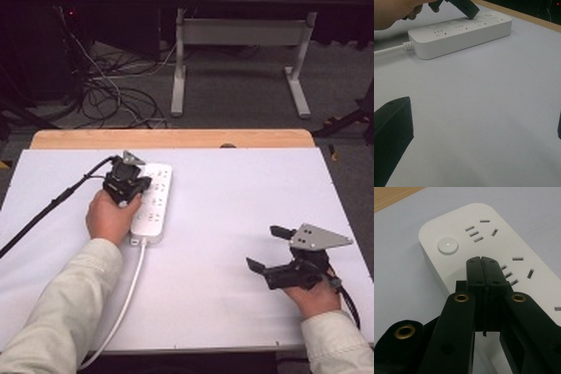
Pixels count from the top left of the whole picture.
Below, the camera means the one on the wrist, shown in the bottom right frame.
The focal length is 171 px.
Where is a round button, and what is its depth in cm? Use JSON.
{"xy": [447, 246], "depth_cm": 12.4}
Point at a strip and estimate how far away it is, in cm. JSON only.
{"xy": [537, 280], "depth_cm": 11.3}
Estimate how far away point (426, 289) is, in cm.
14.4
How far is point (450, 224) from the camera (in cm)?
13.5
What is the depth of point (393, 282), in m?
0.15
